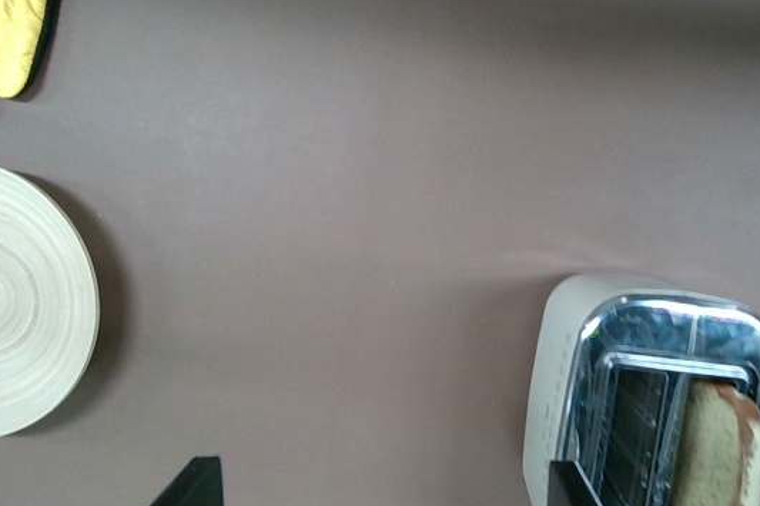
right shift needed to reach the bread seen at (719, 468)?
Yes
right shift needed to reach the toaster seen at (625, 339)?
Yes
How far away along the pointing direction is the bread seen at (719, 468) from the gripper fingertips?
20.7 cm
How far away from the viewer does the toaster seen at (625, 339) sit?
40.3 cm
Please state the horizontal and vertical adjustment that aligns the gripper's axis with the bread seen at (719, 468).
Right 21.7 cm, down 10.3 cm
